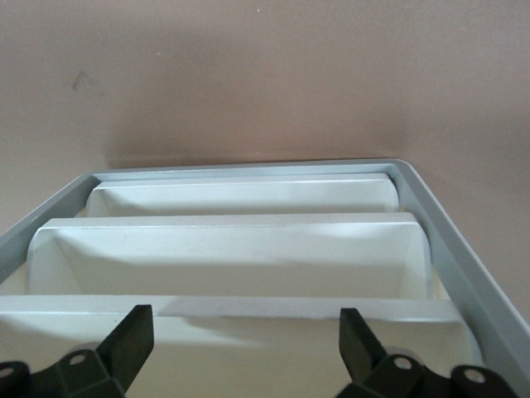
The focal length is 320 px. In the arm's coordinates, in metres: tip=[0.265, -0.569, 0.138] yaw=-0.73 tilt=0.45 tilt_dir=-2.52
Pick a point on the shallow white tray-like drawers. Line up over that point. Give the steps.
Shallow white tray-like drawers: at (240, 249)
Going straight down, the gripper lands at: (247, 324)
Offset right in the image ≈ -0.013 m
Offset up in the image ≈ 0.001 m
Image right, in the arm's axes = (cos(yaw), sin(yaw)) = (cos(-0.73), sin(-0.73)) = (0.745, -0.667)
Image up, in the arm's axes = (-sin(yaw), cos(yaw)) = (0.667, 0.745)
Move = offset right × image right + offset up × image up = -0.013 × (0.745, -0.667) + 0.001 × (0.667, 0.745) = (-0.009, 0.009) m
New position = tip + move = (0.265, -0.569) + (-0.009, 0.009) = (0.256, -0.560) m
Distance to move = √((-0.009)² + 0.009²) = 0.013 m
Lined up already (within 0.02 m)? 0.013 < 0.02, so yes
